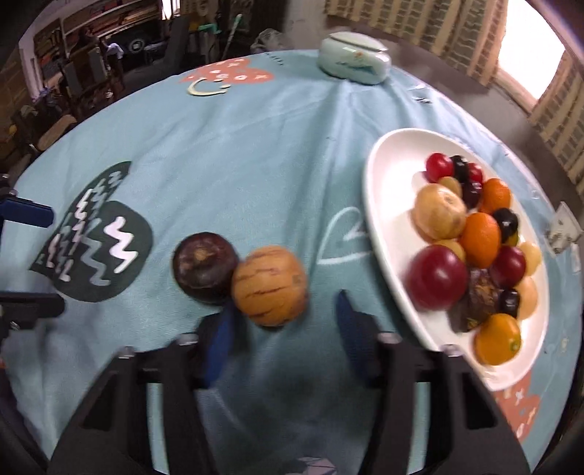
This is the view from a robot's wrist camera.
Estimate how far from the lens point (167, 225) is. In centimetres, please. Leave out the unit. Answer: 14.3
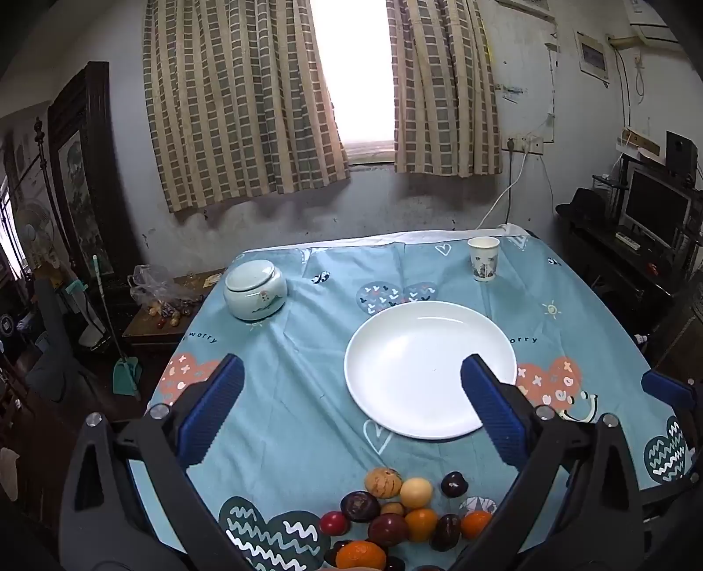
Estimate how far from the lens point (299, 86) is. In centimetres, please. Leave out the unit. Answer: 80.3
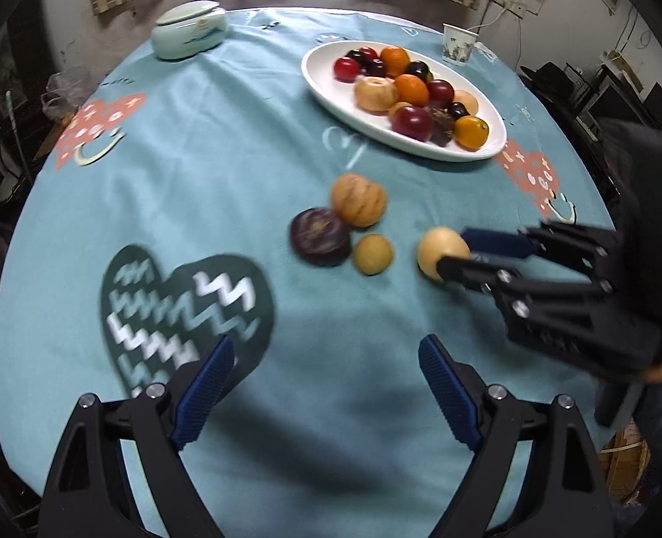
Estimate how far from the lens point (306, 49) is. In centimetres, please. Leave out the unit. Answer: 30.3
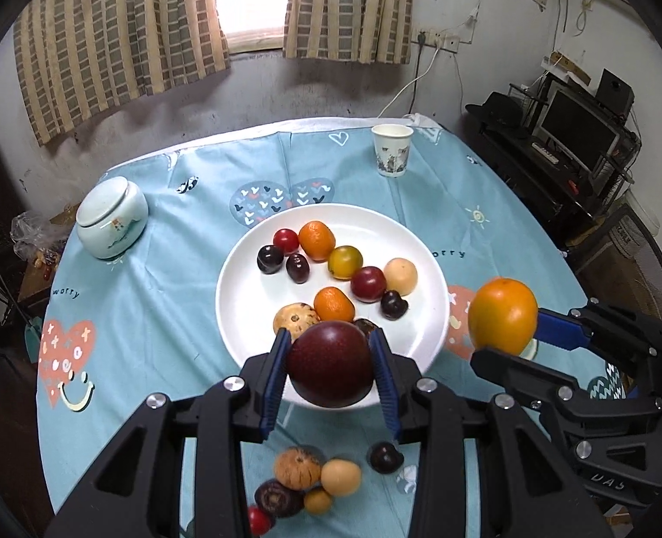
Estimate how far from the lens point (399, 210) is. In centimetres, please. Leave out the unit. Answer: 39.3
